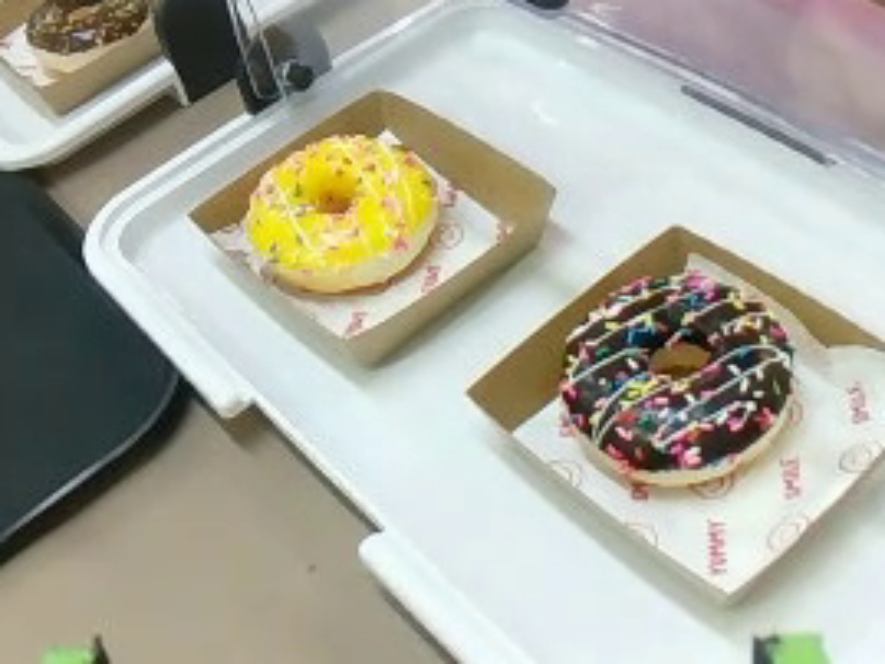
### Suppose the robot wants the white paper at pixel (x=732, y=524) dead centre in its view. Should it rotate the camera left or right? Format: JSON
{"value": "right"}

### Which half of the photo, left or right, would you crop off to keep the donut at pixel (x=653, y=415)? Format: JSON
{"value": "left"}

